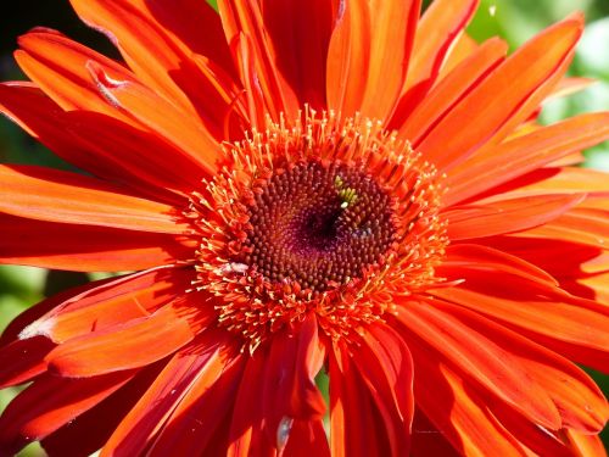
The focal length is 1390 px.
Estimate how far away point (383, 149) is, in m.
0.211
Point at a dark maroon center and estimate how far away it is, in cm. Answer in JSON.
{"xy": [318, 226], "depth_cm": 21.1}
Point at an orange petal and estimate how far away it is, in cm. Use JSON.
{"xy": [111, 305], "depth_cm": 18.7}
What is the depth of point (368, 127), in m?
0.209
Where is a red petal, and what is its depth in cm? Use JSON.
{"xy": [545, 373], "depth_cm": 18.3}
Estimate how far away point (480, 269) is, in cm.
19.3
